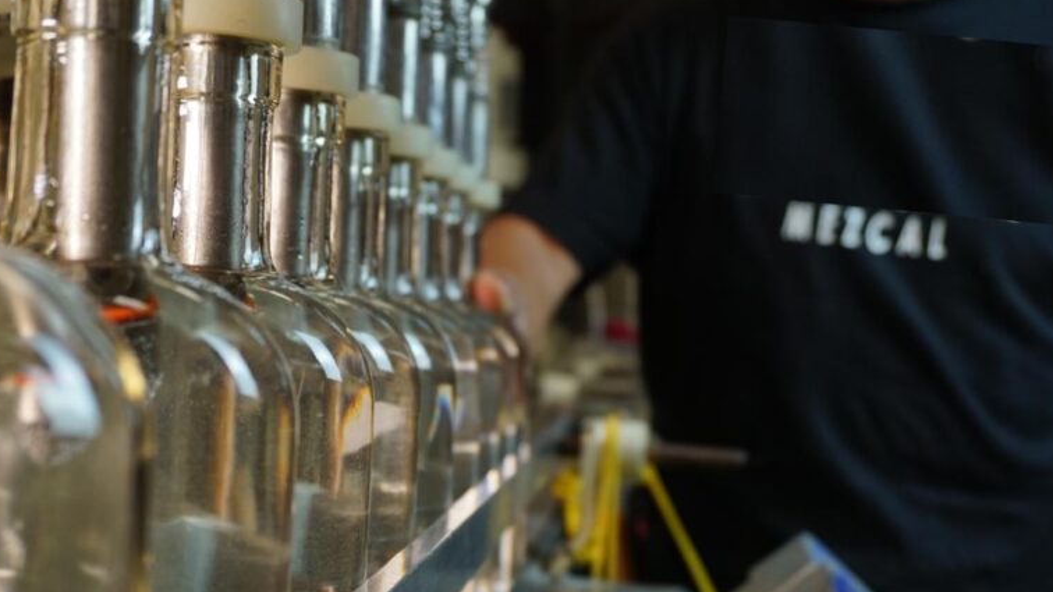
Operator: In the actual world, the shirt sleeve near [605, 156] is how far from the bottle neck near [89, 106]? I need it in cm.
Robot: approx. 152.9 cm
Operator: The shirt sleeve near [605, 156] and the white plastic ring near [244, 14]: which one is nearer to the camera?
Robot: the white plastic ring
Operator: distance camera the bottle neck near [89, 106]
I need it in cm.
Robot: approx. 58.1 cm
